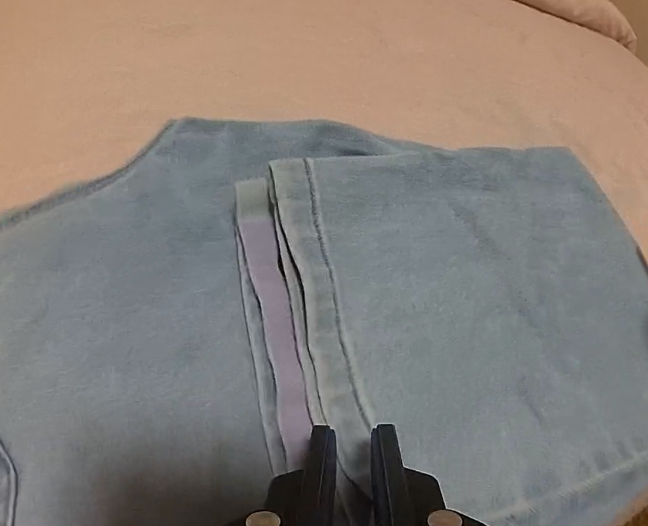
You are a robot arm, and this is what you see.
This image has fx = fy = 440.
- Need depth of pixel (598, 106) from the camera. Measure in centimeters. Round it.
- 37 cm.
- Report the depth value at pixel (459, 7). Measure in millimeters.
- 469 mm.
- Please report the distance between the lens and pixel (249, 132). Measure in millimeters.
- 187 mm.
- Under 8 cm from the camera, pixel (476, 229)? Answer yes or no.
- No.
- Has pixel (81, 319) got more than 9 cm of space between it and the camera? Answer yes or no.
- Yes.
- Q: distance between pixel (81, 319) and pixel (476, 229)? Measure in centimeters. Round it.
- 15 cm.
